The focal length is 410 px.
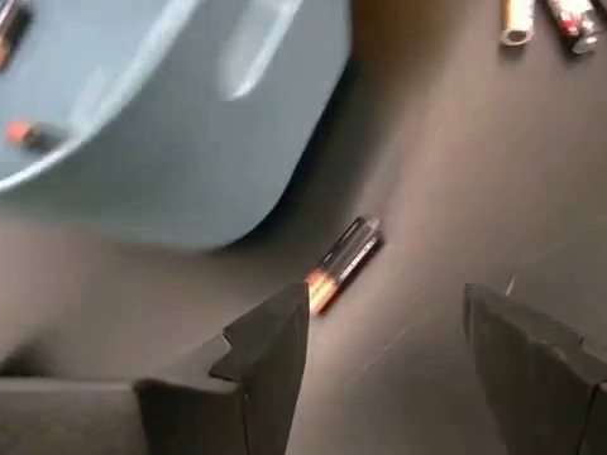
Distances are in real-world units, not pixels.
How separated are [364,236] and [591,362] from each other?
0.14 metres

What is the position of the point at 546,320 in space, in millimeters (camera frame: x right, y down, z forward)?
(48, 18, 76)

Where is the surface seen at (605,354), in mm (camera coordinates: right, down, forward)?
(49, 21, 62)

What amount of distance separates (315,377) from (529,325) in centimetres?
13.7

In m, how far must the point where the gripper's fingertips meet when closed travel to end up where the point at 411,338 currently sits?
0.09

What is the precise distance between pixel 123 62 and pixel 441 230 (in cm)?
22.4

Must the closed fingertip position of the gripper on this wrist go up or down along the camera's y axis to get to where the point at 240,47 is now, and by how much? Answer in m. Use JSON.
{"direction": "up", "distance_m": 0.073}

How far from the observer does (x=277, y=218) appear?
22.0 cm

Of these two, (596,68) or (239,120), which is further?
(596,68)

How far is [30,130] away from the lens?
0.871 ft

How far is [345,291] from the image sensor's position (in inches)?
7.91

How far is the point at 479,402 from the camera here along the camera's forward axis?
0.17 metres

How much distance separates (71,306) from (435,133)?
0.22m

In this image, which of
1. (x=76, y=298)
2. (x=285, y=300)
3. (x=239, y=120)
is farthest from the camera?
(x=76, y=298)

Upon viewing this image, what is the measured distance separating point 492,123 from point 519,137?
0.050 ft

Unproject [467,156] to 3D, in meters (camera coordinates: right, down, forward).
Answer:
(0.084, -0.037, 0.202)

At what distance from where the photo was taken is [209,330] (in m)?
0.21

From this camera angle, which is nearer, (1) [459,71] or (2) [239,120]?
(2) [239,120]

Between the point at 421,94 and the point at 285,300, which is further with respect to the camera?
the point at 421,94

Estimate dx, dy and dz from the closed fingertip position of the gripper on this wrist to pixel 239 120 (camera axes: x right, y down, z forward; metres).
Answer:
(-0.043, -0.056, 0.032)

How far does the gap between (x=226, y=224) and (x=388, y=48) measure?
0.458 feet

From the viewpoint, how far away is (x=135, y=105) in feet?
0.34

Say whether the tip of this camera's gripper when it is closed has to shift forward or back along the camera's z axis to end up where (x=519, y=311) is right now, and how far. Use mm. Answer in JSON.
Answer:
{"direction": "back", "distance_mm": 27}

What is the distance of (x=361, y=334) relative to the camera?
0.635ft

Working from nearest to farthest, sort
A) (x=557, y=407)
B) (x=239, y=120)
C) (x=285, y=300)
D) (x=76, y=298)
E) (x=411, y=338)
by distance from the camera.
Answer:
(x=557, y=407), (x=285, y=300), (x=239, y=120), (x=411, y=338), (x=76, y=298)

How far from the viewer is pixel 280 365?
0.08 m

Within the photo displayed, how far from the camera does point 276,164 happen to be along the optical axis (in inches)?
7.05
